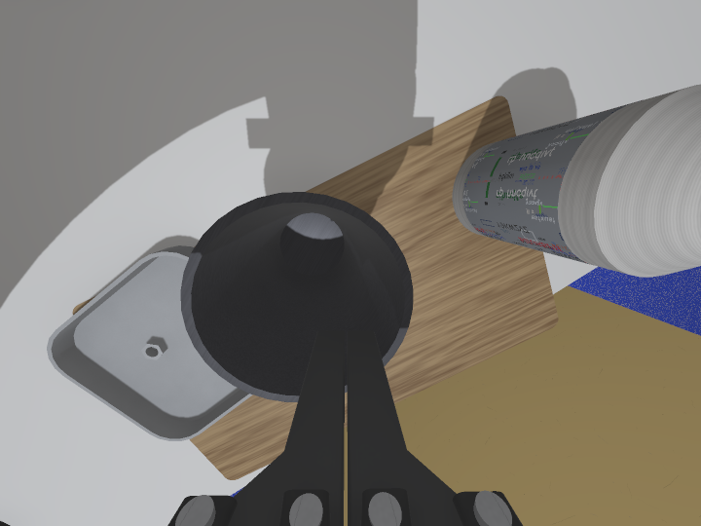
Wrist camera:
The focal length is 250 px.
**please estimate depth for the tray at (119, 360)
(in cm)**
19.1 cm

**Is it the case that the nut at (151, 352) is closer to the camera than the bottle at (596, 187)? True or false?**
False

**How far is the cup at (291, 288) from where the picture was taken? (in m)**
0.161 m

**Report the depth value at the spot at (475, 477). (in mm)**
436 mm

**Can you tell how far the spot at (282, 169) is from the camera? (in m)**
0.172 m

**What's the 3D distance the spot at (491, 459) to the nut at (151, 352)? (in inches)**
21.7 in

